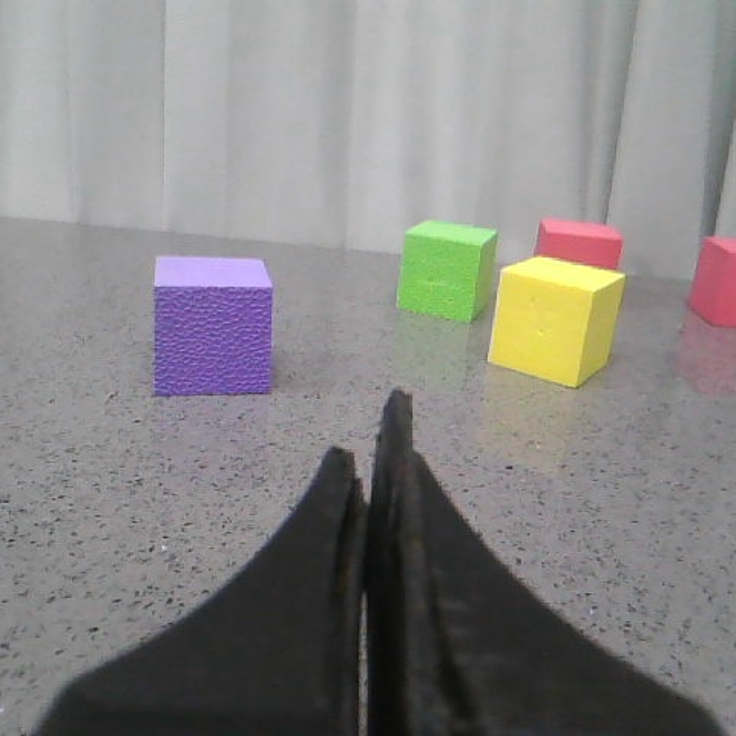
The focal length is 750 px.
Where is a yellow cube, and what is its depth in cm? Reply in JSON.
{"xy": [555, 318], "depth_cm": 45.5}
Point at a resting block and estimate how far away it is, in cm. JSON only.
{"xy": [450, 259], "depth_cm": 55.8}
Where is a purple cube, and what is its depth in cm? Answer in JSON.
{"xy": [212, 299], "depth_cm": 38.5}
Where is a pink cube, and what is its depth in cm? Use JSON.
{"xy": [592, 244], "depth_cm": 61.4}
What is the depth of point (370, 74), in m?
0.71
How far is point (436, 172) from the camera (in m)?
0.74
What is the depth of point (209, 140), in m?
0.73
